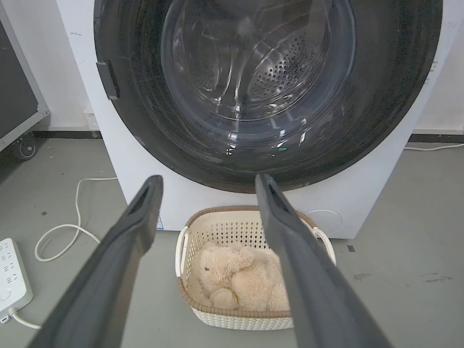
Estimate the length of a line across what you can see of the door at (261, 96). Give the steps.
Physical span ~ 47.6 cm
Opposite edges: (111, 96), (416, 96)
Span in the image = 416 - 111 = 305 px
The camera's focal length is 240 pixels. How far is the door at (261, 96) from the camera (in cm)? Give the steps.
Depth = focal length * physical span / span in the image = 240 * 47.6 / 305 = 37.5 cm
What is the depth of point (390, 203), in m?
0.767
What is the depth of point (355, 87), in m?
0.367
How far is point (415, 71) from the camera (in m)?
0.319
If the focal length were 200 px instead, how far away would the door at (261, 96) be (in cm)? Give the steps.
Depth = focal length * physical span / span in the image = 200 * 47.6 / 305 = 31.2 cm
